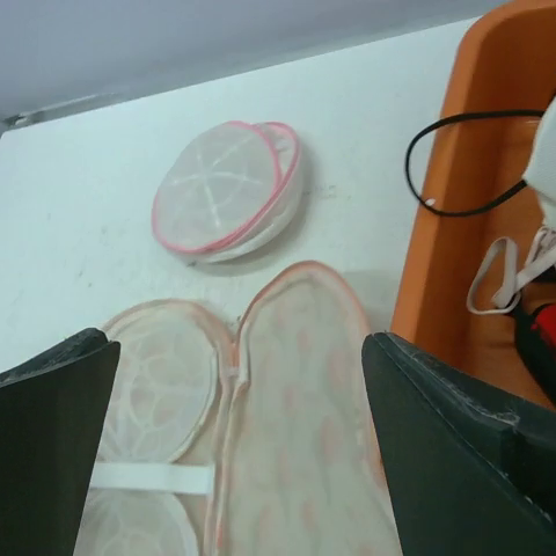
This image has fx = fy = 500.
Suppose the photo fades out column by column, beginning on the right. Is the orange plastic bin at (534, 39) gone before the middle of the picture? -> Yes.
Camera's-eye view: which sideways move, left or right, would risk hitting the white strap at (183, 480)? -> Left.
